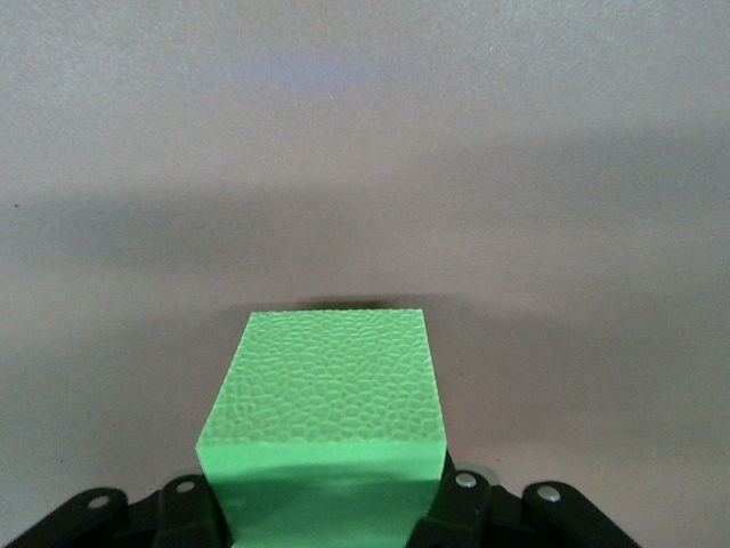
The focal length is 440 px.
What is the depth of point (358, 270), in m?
0.178
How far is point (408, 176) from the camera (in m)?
0.165
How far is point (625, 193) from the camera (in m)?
0.165
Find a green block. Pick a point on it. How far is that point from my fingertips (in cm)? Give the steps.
Where the fingertips would meet: pixel (338, 436), depth: about 16.4 cm
Green block: pixel (323, 440), depth: about 10.2 cm
Forward = object depth - fingertip depth = 10.2 - 16.4 = -6.2 cm
Right of the fingertips: about 0.1 cm
Down from the fingertips: about -2.2 cm
Straight-line distance = sqrt(forward^2 + right^2 + down^2) = sqrt((-6.2)^2 + 0.1^2 + (-2.2)^2) = 6.6 cm
